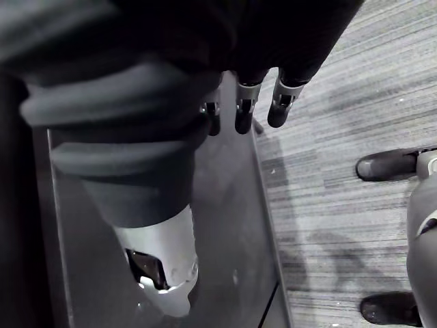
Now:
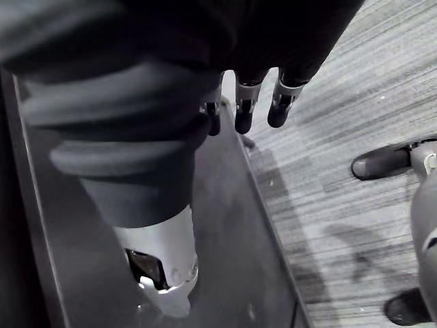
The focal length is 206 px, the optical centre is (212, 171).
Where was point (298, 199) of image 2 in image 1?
[297, 190]
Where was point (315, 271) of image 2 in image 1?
[300, 261]
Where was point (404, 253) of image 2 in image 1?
[390, 257]
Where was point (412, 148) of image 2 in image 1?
[420, 153]
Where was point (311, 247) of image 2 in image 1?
[301, 238]
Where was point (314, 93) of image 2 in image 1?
[332, 86]
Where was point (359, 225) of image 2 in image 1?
[352, 223]
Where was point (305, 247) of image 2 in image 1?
[295, 237]
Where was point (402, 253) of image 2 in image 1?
[389, 256]
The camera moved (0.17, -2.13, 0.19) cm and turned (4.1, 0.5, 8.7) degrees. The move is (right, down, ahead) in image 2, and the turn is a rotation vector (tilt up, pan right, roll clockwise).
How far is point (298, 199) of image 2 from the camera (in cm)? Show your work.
Match in image 1: (297, 190)
Lens distortion: small
Without the rotation = (297, 190) rotated by (-4.1, -0.5, -8.7) degrees = (299, 192)
Parallax in y = 192 - 199 = -7 px, too small to triangulate
Depth by eye ≈ 62.0 cm
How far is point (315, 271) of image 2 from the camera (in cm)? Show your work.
Match in image 1: (300, 261)
Lens distortion: small
Without the rotation = (300, 261) rotated by (-4.1, -0.5, -8.7) degrees = (315, 264)
Parallax in y = 264 - 271 = -7 px, too small to triangulate
Depth by eye ≈ 60.1 cm
